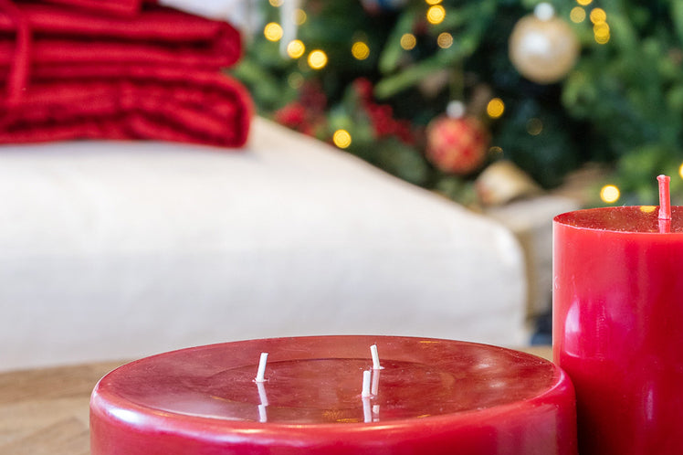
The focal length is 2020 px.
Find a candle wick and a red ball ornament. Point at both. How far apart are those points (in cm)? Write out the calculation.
Candle wick: pixel (664, 204), depth ~ 72.4 cm
Red ball ornament: pixel (457, 142), depth ~ 232.3 cm
Gap in the image plane ~ 26.4 cm
Depth gap = 232.3 - 72.4 = 159.9 cm
Total distance = sqrt(gap in the image plane**2 + depth gap**2) = sqrt(26.4**2 + 159.9**2) = 162.1 cm
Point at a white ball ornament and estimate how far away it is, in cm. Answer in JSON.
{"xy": [543, 46], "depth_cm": 211.6}
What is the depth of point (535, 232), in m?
2.199
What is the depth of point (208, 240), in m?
1.456
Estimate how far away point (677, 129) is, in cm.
224.7
